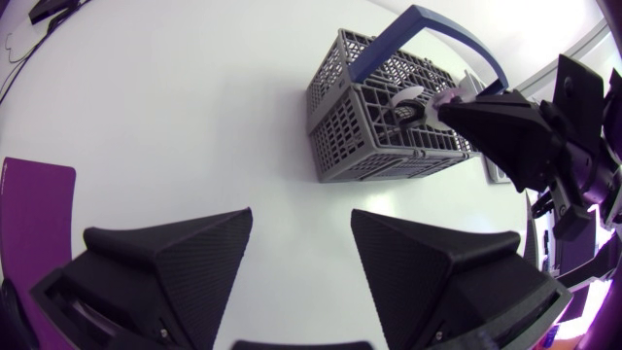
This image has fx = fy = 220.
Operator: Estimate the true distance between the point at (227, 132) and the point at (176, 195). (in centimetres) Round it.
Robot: 10
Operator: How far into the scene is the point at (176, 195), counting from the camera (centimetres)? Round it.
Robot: 21
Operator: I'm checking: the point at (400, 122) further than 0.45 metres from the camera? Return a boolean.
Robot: False
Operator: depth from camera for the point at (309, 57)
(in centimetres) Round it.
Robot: 35
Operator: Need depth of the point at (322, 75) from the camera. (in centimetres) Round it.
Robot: 26
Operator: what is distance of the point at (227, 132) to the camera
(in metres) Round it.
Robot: 0.26
